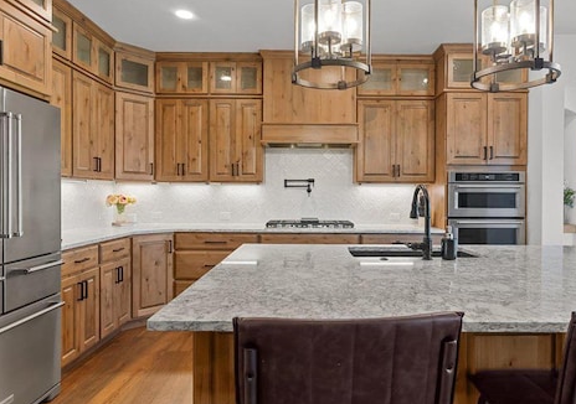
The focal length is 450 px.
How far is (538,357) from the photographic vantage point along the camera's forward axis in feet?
4.68

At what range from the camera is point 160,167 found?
4695 mm

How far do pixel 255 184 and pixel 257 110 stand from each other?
0.76m

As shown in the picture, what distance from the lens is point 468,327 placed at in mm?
1061

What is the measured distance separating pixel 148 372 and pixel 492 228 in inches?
128

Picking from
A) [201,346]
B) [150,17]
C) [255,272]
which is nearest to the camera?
[201,346]

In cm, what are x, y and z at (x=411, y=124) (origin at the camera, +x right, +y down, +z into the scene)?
(129, -80, 457)

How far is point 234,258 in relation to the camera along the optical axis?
2.17 m

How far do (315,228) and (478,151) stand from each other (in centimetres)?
174

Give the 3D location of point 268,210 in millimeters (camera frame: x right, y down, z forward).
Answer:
(-208, 92, 4990)

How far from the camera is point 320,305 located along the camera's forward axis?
4.06ft

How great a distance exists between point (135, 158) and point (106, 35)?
115 centimetres

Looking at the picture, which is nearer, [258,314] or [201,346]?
[258,314]

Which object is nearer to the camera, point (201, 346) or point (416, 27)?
point (201, 346)

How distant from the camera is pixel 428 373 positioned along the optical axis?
0.90 meters

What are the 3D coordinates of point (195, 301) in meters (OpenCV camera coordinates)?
(-0.27, 0.29, 1.30)

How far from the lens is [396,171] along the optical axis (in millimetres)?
4570

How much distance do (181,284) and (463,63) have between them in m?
3.47

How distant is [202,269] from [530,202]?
3.22 m

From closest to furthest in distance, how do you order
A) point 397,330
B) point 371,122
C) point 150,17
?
point 397,330, point 150,17, point 371,122

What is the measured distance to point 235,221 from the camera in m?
4.99

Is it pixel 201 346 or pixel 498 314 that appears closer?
pixel 498 314

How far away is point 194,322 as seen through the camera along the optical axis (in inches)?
43.8
